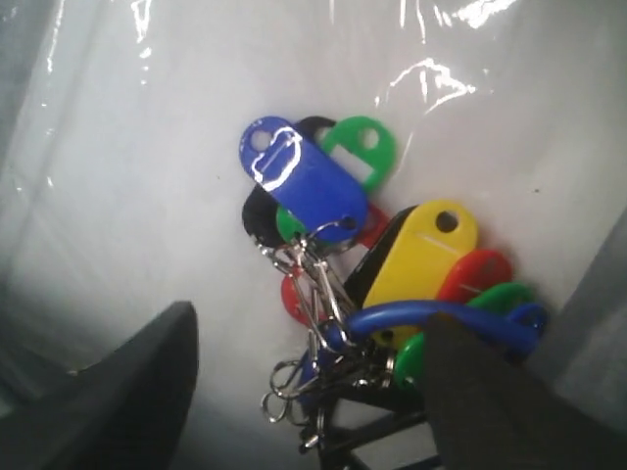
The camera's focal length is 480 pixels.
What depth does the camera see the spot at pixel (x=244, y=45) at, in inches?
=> 6.1 in
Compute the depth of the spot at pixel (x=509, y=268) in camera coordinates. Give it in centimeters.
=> 14.9 cm
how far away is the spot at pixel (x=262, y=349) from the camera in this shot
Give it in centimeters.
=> 18.1 cm
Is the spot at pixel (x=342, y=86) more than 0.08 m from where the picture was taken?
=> yes
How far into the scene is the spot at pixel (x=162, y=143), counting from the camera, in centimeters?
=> 16.9 cm
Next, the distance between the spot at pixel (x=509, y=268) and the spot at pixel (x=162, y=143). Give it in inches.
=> 4.8 in
